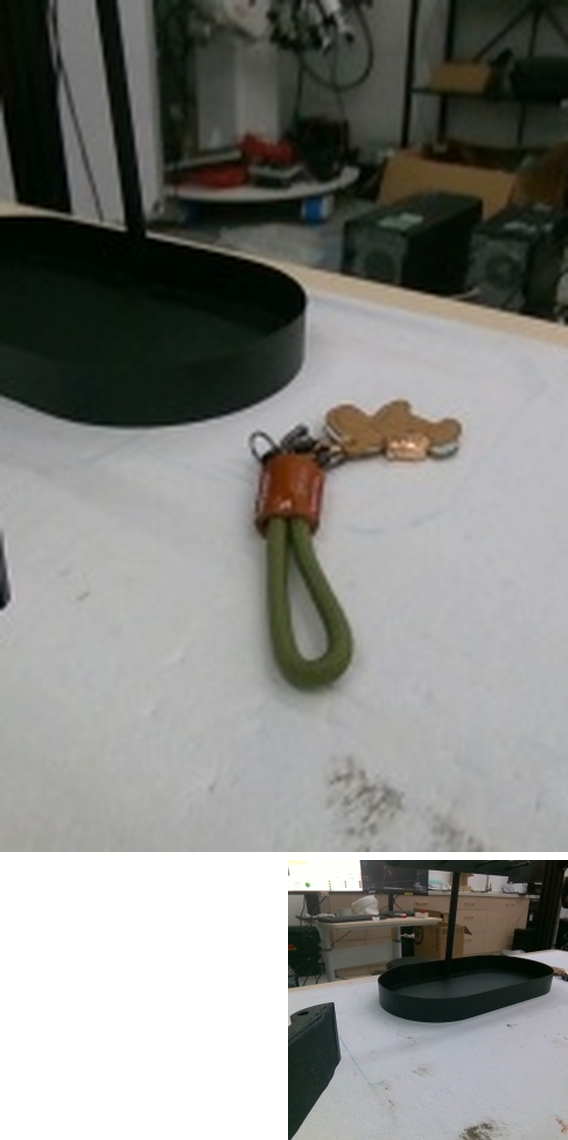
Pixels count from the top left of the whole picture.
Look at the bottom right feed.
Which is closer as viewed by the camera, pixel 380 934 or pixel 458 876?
pixel 458 876

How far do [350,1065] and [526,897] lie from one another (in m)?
3.668

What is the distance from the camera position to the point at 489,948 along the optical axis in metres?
3.276

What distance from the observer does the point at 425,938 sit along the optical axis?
2.527 m

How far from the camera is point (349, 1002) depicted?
0.346m

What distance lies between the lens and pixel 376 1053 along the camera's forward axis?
238mm

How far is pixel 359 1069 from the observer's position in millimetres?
215

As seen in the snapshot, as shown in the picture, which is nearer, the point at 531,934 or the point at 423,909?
the point at 423,909

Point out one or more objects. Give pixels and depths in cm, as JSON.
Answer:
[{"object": "black oval tray", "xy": [465, 986], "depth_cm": 41.4}]

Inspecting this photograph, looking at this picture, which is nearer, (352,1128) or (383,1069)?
(352,1128)

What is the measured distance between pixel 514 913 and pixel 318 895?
2543 mm

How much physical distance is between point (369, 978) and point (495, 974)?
232 mm

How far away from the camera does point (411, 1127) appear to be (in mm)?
161

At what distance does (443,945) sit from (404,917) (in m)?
0.722

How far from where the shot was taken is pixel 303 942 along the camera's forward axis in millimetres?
2479

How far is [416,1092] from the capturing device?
7.46 inches

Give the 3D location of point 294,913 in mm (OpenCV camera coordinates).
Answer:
(-1375, -895, 2626)

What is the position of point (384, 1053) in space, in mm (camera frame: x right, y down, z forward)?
(-41, 50, 238)
